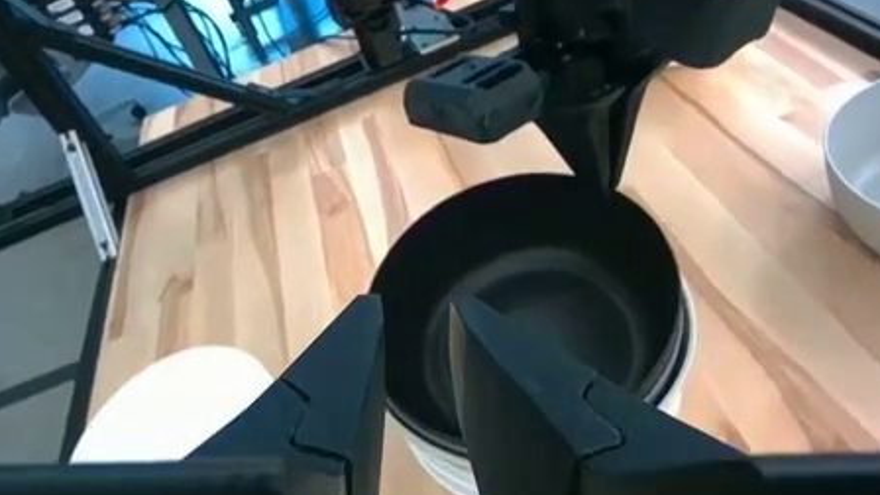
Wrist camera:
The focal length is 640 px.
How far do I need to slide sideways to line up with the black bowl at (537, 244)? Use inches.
3.6 inches right

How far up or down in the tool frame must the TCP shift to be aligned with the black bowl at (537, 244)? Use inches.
3.9 inches down

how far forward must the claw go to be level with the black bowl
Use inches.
10.2 inches

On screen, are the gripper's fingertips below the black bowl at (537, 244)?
yes

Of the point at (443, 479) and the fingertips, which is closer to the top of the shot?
the fingertips

